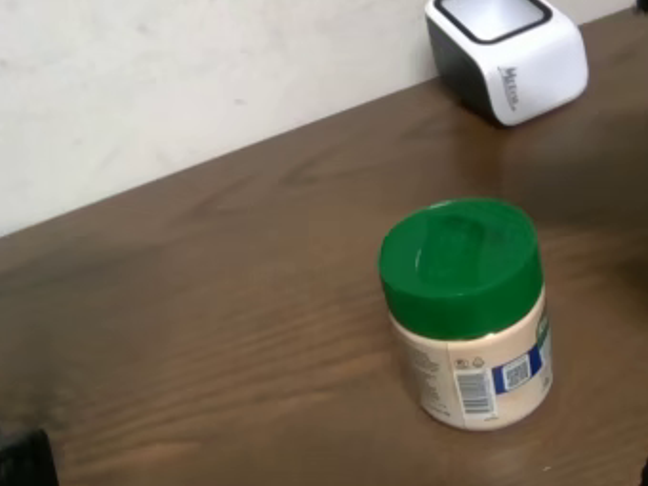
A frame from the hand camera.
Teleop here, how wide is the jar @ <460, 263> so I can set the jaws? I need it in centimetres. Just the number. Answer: 6.1
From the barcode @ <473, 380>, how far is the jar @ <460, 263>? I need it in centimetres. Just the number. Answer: 5.0
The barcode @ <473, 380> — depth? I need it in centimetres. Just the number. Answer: 25.6
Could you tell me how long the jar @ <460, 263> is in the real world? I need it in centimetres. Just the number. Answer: 10.1
